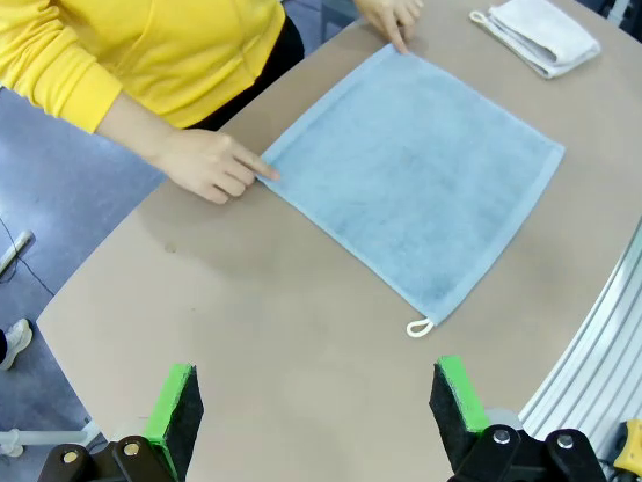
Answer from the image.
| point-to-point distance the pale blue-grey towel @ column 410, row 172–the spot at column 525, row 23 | 403 mm |
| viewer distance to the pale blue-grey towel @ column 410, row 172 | 580 mm |
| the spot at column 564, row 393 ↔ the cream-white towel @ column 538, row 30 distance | 629 mm |
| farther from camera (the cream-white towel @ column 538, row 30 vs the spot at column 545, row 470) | the cream-white towel @ column 538, row 30 |
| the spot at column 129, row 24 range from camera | 506 mm |
